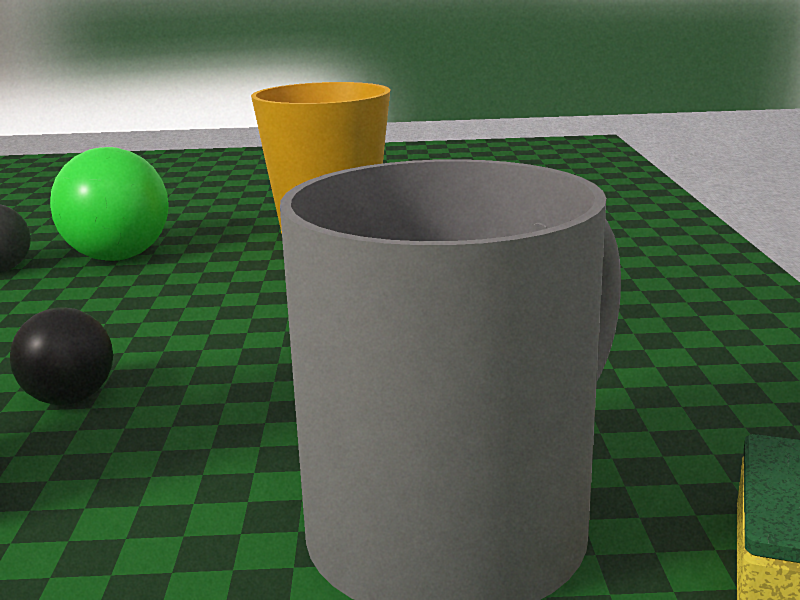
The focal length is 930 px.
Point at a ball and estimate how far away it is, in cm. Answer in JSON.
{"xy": [61, 356], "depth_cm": 36.4}
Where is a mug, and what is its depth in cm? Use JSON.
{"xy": [448, 373], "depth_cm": 23.0}
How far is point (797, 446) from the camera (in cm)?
28.6
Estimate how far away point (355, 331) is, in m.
0.23
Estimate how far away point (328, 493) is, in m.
0.26
